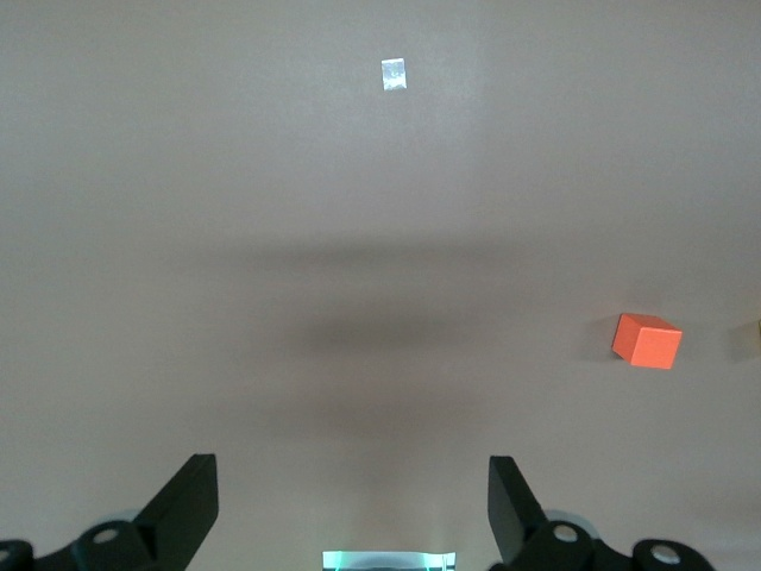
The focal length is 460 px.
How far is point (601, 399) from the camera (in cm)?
60.2
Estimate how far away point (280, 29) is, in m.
0.477
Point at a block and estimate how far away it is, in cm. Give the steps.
Position in the image: (646, 342)
Edge pixels: (639, 366), (653, 316)
Span in pixels = √((653 − 639)² + (366 − 316)²) = 52 px
Actual span ≈ 6.4 cm
Distance from the camera = focal length × actual span / span in pixels = 460 × 6.4 / 52 = 56.6 cm
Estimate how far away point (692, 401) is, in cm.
60.4
